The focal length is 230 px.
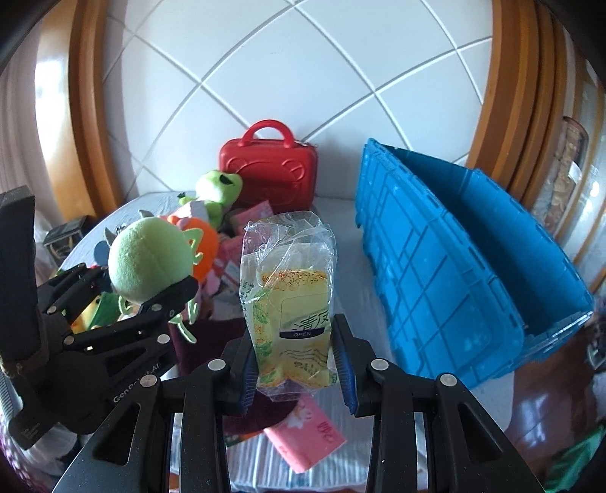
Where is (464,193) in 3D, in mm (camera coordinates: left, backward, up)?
(-539, -599, 215)

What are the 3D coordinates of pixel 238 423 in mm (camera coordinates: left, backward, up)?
(78, -241, -211)

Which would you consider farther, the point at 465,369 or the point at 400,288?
the point at 400,288

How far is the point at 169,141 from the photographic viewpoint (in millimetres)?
721

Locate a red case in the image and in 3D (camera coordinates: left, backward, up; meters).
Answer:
(271, 171), at (0.079, -0.633, 0.252)

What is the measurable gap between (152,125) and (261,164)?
1.735ft

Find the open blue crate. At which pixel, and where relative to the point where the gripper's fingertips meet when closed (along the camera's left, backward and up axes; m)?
(455, 266), offset (-0.172, -0.089, 0.030)

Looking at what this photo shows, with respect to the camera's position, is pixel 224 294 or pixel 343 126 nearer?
pixel 224 294

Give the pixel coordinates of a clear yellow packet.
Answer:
[292,303]

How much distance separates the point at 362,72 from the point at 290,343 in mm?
840

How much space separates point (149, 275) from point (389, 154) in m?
0.471

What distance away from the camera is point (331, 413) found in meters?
0.338

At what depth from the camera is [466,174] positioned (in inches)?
22.48

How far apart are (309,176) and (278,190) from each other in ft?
0.327

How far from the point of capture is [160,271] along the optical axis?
0.438 feet

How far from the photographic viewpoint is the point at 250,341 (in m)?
0.095

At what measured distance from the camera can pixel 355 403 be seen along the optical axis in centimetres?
6.4

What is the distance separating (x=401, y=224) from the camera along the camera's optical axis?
0.354 meters

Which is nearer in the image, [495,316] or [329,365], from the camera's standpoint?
[329,365]

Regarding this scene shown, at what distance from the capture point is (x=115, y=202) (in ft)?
2.526
